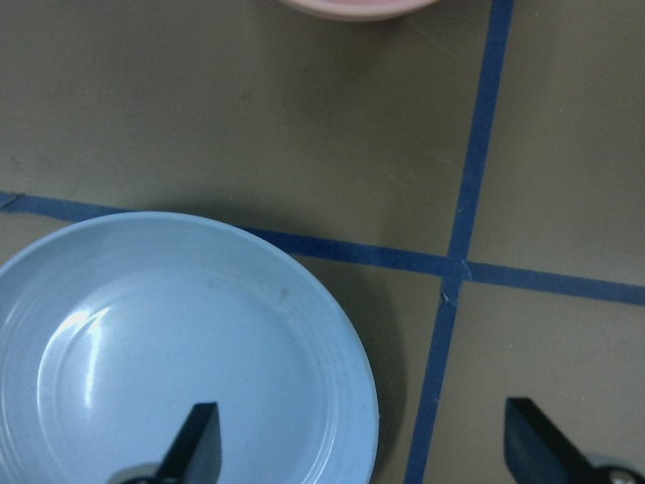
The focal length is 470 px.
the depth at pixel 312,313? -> 0.221m
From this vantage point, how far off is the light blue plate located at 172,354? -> 0.231m
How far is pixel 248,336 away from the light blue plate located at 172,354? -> 0.038m
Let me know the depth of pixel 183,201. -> 0.225m
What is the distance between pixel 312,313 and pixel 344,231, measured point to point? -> 0.042m
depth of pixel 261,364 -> 0.233m
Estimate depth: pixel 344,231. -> 0.228m
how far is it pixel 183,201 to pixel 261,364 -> 0.088m
